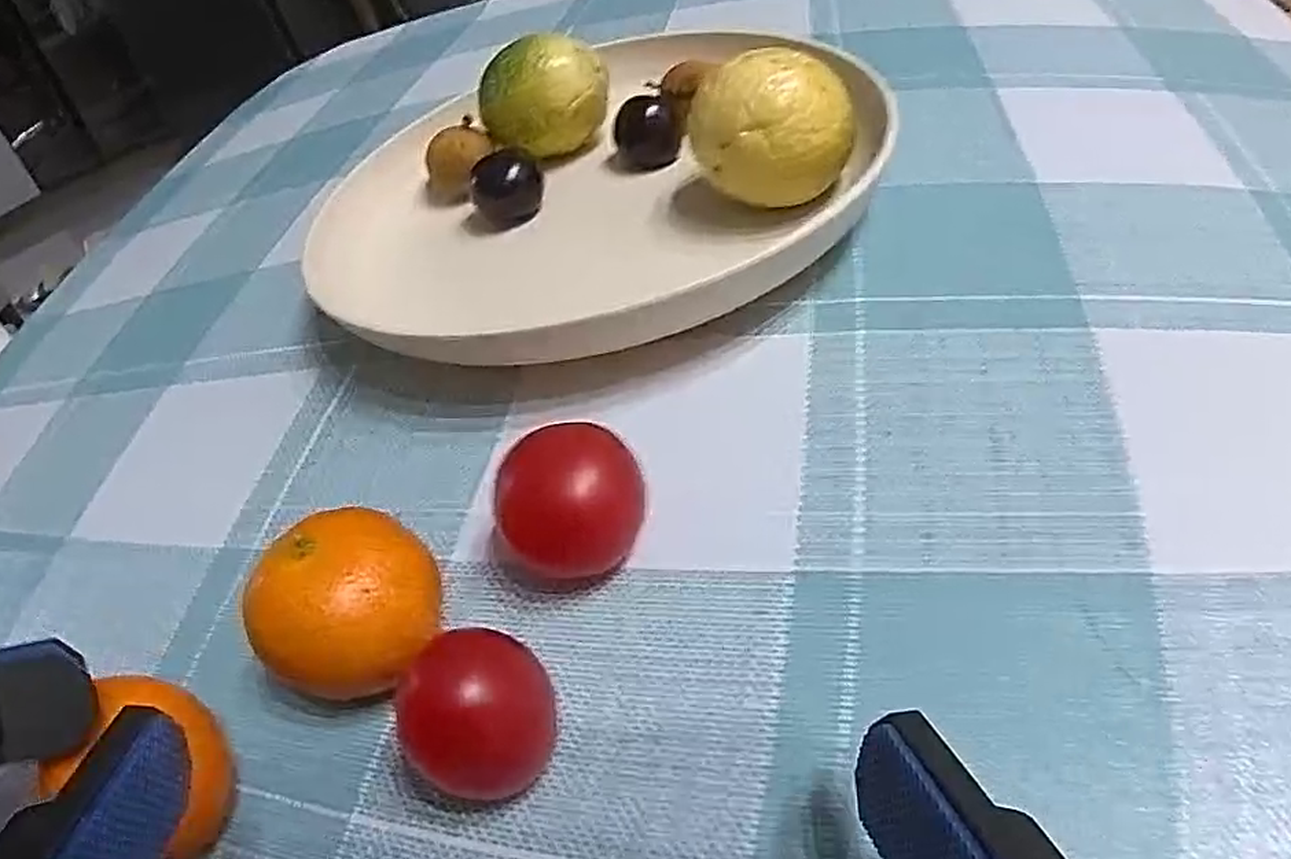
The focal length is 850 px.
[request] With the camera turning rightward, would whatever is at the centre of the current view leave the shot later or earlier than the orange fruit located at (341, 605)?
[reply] later
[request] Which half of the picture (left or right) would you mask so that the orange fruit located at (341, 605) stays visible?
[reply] right
